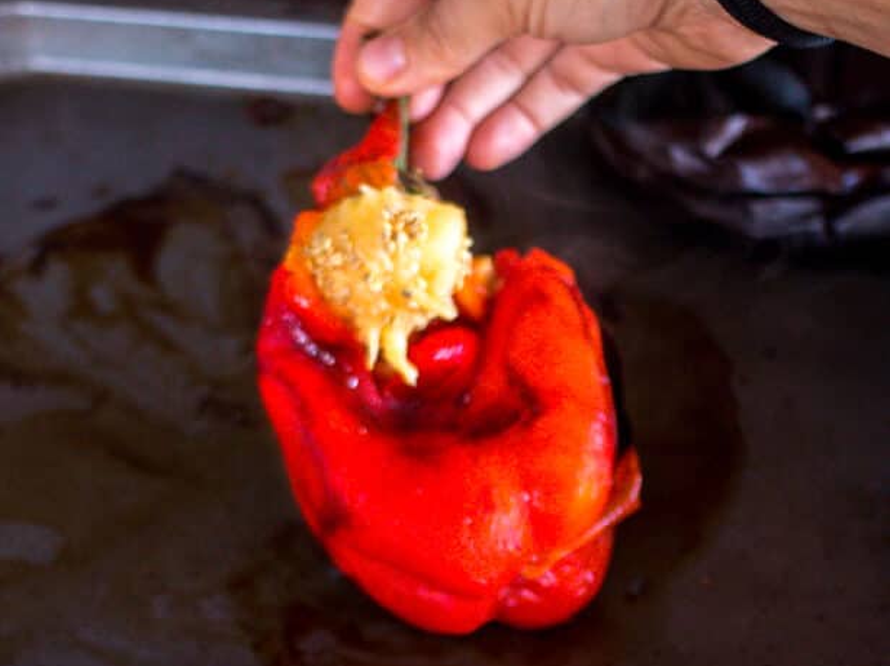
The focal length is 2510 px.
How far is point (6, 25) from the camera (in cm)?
80.9
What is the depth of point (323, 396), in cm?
65.0
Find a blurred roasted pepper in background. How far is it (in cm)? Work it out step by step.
Position in the image: (442, 407)
Edges: (330, 161), (543, 626)
Apparent size = sqrt((543 - 330)**2 + (626 - 161)**2) = 511 px
True size ~ 13.1 cm
Distance from the camera = focal length * true size / apparent size = 2510 * 13.1 / 511 = 64.3 cm
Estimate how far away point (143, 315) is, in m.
0.737
